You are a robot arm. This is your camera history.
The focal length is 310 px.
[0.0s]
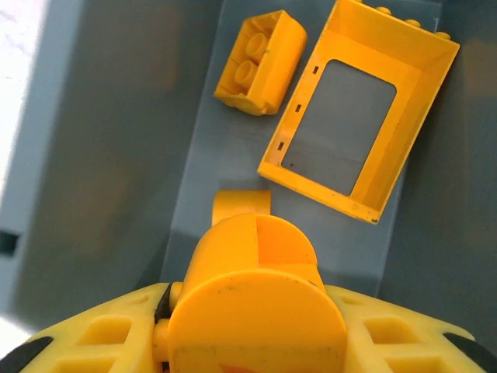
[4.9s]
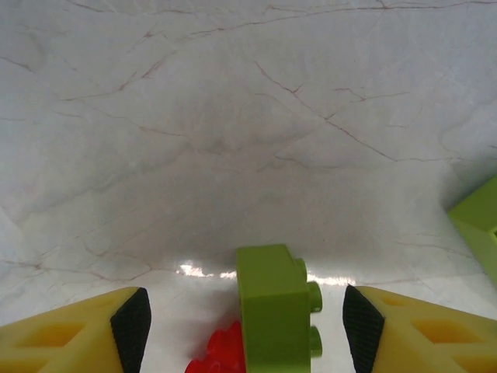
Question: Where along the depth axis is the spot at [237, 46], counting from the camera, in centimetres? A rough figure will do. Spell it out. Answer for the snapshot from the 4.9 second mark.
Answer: ten centimetres

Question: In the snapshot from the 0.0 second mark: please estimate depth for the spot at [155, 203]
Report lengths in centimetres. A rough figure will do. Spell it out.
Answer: sixteen centimetres

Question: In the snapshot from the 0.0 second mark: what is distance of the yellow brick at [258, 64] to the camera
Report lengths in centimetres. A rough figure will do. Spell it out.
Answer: sixteen centimetres

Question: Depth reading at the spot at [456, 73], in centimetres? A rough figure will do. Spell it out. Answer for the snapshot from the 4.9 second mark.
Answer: ten centimetres

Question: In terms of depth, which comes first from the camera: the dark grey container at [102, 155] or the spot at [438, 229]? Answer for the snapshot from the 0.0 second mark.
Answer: the dark grey container at [102, 155]

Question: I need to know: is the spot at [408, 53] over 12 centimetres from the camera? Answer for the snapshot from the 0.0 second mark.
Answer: yes

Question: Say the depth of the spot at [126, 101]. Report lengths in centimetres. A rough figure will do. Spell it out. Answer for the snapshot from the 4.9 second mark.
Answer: ten centimetres

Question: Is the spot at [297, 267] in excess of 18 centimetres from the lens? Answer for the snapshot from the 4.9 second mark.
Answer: no

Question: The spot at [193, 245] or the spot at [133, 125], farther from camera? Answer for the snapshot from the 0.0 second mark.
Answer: the spot at [193, 245]

